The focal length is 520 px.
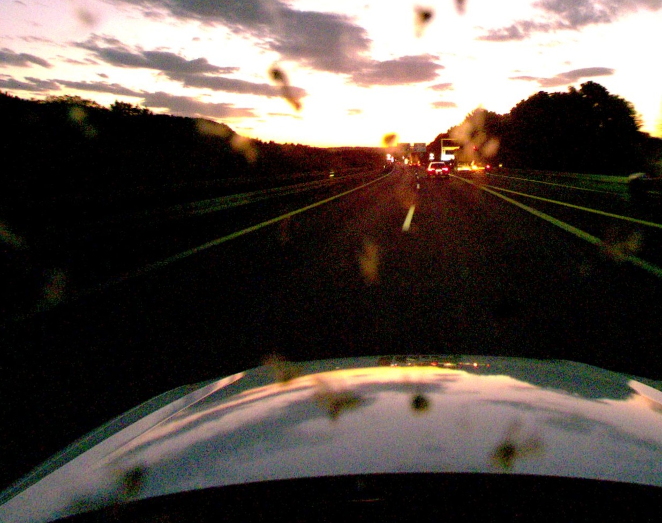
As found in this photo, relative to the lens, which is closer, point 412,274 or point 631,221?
point 412,274

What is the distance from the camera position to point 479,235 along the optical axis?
10.3 meters

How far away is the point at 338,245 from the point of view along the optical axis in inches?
385

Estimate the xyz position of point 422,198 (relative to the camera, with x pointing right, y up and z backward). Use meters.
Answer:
(3.67, 2.43, -20.88)

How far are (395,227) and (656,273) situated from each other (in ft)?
20.6

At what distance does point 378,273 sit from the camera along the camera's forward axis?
7258 mm

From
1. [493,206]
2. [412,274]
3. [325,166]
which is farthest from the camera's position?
[325,166]

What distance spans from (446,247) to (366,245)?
1.52 m

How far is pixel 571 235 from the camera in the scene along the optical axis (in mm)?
9679

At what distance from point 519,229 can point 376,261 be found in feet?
14.5

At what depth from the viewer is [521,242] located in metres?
9.25

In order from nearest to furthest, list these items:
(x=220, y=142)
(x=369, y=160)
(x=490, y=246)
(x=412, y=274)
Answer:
1. (x=412, y=274)
2. (x=490, y=246)
3. (x=220, y=142)
4. (x=369, y=160)

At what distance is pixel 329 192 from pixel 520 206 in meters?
12.3

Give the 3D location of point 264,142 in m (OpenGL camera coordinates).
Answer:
(-2.68, 4.63, -20.81)

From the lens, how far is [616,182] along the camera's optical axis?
82.8 ft

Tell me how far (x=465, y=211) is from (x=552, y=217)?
2738 millimetres

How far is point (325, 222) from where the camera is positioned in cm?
1375

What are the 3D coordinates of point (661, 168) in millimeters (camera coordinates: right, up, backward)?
(9768, 2546, -14047)

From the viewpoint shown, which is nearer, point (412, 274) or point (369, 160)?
point (412, 274)

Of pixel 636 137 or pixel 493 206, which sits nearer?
pixel 493 206

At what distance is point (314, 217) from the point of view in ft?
50.3

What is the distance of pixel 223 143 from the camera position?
17.7 metres

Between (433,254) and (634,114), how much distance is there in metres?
75.8
